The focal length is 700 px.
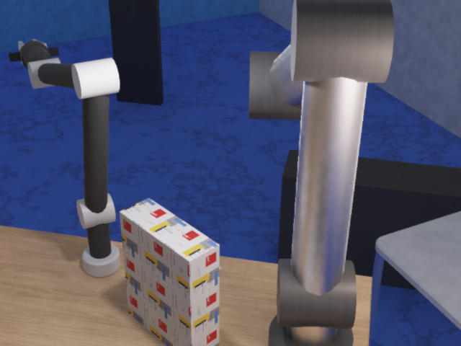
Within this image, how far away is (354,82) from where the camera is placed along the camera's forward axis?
2.849 ft

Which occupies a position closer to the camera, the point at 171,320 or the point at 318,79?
the point at 318,79

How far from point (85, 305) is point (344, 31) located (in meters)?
0.705

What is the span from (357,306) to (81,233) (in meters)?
1.753

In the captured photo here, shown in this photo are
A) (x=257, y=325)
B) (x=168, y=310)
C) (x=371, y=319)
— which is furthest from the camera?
(x=371, y=319)

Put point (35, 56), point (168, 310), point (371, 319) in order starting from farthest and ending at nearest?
point (371, 319) → point (35, 56) → point (168, 310)

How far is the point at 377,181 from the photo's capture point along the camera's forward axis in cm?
235.5

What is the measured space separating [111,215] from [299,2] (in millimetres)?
586

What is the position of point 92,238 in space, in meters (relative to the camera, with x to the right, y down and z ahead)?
(-0.254, 0.121, 1.280)

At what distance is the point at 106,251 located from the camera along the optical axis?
51.28 inches

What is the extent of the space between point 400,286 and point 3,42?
3.051 meters

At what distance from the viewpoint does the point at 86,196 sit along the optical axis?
1.221 metres

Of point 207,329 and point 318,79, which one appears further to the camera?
point 207,329

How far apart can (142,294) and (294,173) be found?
1.304 m

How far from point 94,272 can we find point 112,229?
60.22 inches

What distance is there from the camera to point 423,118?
368.4 cm

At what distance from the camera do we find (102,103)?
3.459ft

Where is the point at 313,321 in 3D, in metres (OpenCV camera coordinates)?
(0.127, 0.227, 1.064)

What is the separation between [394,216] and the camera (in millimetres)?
2374

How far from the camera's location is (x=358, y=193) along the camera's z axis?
7.731 ft

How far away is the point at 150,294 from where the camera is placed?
1.138m

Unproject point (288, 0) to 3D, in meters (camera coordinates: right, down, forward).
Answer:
(0.394, -1.172, 4.721)
